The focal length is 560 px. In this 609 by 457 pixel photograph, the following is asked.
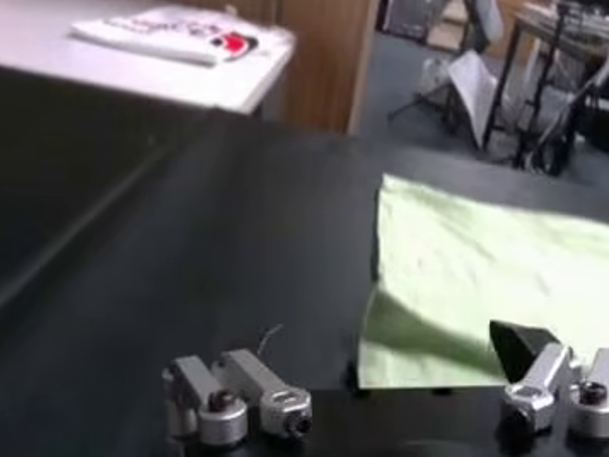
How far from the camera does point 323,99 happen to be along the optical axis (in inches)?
42.37

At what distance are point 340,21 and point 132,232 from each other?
0.762m

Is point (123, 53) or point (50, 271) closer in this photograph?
point (50, 271)

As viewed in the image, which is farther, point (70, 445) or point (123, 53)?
point (123, 53)

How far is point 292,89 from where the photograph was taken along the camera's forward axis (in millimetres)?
1163

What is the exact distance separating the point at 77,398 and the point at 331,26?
91.5cm

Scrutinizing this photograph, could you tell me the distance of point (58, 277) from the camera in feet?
1.027

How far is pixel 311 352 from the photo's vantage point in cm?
28.9

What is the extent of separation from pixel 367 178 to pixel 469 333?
220 millimetres

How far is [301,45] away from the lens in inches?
45.35

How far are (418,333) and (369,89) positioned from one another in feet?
12.370

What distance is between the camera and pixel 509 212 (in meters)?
0.462

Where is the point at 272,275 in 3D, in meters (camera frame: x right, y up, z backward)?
(-0.018, -0.028, -0.344)

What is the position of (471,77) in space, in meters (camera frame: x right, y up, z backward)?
(0.976, 0.879, -3.148)

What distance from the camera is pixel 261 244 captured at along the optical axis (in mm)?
372

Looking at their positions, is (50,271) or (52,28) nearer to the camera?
(50,271)

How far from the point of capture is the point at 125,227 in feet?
1.199

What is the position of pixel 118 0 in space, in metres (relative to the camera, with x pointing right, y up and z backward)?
(-0.326, 0.403, -1.011)

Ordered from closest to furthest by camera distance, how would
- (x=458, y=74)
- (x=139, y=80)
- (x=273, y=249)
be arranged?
(x=273, y=249), (x=139, y=80), (x=458, y=74)

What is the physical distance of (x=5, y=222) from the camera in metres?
0.351

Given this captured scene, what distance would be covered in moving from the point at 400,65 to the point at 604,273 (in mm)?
4594

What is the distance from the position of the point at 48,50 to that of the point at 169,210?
0.416 meters

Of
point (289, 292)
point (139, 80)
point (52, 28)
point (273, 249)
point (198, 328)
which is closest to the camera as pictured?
point (198, 328)
